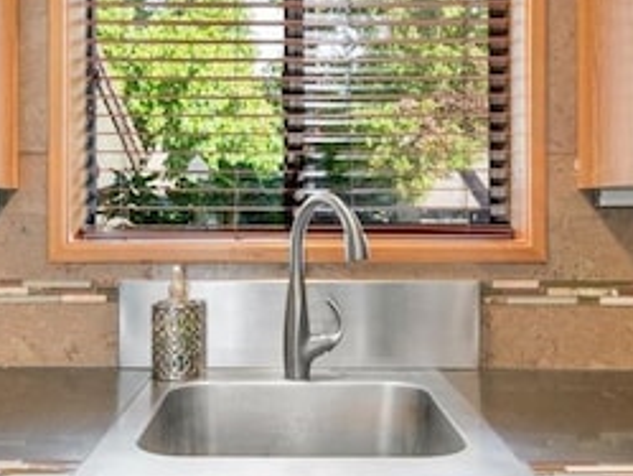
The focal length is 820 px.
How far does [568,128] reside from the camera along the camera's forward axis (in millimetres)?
1708

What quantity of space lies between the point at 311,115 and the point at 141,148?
39 centimetres

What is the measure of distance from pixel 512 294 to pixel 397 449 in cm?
41

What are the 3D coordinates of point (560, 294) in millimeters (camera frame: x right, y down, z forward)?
(508, 113, 1720)

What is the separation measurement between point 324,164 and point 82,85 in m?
0.56

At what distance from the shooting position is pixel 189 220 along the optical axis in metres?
1.81

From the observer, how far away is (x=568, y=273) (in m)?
1.72

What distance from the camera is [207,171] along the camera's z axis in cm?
181

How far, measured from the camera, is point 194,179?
1.81 metres

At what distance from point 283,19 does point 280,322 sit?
2.18ft

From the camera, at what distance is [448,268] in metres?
1.73

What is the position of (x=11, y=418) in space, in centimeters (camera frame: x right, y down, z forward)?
(-49, 29, 133)

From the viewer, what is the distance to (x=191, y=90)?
70.7 inches

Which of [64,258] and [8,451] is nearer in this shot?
[8,451]

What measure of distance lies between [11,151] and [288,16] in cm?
66

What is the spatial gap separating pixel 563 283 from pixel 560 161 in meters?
0.25

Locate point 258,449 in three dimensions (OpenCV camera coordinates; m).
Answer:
(-0.11, 0.39, 1.57)

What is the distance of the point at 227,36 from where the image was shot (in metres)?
1.79

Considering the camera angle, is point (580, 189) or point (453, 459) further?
point (580, 189)

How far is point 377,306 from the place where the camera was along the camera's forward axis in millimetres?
1685

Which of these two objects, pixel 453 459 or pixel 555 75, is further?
pixel 555 75
